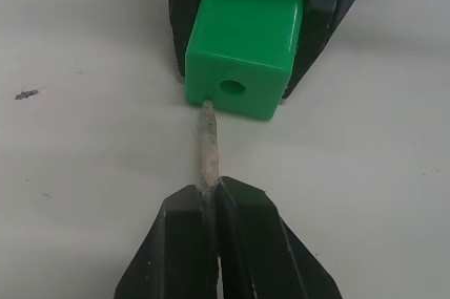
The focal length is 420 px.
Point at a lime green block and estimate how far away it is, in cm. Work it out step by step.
Location: (241, 48)
Edge pixels: (191, 36), (293, 57)
Size in pixels = √((293 − 191)² + (57 − 36)²) = 104 px
True size ≈ 2.7 cm
Depth = focal length × true size ÷ size in pixels = 420 × 2.7 ÷ 104 = 10.9 cm
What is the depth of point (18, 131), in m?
0.127
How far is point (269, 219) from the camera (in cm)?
7.4
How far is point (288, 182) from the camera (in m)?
0.119
